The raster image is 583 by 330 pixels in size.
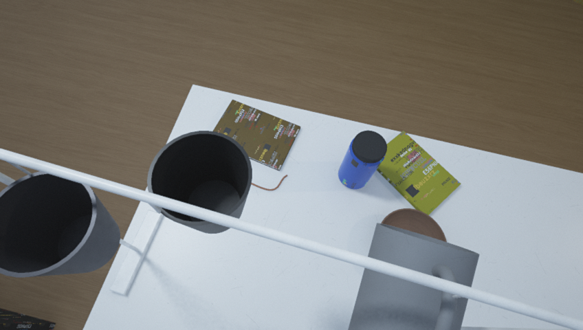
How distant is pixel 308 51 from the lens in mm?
2116

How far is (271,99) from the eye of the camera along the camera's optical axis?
194.8 centimetres

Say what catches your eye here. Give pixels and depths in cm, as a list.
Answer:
- cup (202, 177): 33.7 cm
- jar (362, 159): 61.3 cm
- book (416, 174): 75.1 cm

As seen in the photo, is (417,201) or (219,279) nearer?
(219,279)

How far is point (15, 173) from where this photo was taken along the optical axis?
1675 mm

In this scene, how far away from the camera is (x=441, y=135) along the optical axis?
6.266 feet

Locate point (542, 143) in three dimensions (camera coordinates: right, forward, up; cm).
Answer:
(143.1, 192.7, 12.3)

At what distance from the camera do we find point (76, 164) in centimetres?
171.3

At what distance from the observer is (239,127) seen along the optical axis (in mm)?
777

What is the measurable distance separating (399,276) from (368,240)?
0.499m

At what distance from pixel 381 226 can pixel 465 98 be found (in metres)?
2.029

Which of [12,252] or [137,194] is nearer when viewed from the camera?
[137,194]

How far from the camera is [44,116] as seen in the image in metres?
1.818

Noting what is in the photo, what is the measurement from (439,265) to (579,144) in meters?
2.283

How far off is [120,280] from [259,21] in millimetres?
1949

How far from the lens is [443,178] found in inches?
29.57

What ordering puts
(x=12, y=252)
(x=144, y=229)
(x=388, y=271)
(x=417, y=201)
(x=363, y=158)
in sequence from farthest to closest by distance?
(x=417, y=201) > (x=144, y=229) > (x=363, y=158) > (x=12, y=252) > (x=388, y=271)

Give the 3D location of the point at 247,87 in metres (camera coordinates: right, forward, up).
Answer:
(-0.255, 1.973, 0.451)
